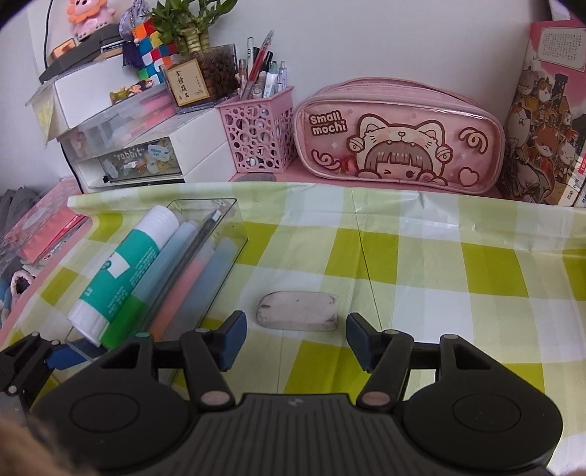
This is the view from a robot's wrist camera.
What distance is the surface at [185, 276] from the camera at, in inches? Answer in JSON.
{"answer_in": 7.0}
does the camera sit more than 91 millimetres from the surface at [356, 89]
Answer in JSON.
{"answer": true}
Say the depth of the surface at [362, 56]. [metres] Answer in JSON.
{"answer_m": 0.257}
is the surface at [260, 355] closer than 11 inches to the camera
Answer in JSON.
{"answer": true}
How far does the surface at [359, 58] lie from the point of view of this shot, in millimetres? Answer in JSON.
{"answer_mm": 259}
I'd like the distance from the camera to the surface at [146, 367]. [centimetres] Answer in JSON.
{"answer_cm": 6.4}
